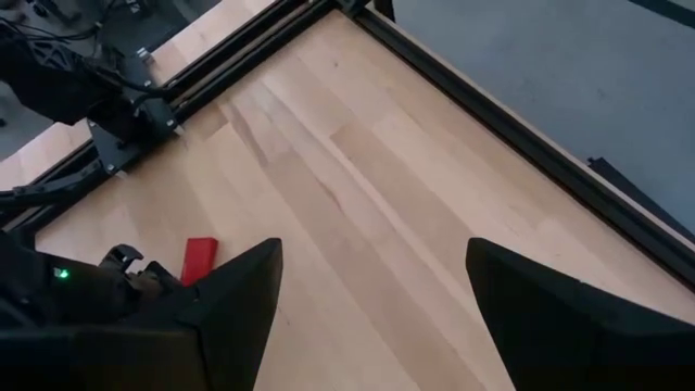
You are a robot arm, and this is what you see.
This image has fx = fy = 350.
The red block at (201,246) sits 37 cm from the gripper's fingertips.
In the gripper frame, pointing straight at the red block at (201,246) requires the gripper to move down.
